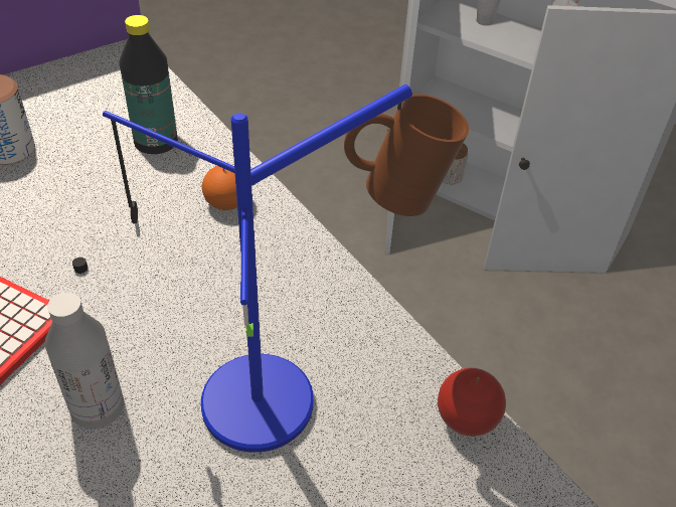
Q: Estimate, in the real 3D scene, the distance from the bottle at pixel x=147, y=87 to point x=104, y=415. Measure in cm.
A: 48 cm
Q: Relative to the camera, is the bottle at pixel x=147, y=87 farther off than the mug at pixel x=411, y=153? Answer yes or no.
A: Yes
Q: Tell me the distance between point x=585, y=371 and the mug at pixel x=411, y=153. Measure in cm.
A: 151 cm
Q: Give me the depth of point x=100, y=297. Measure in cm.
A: 98 cm
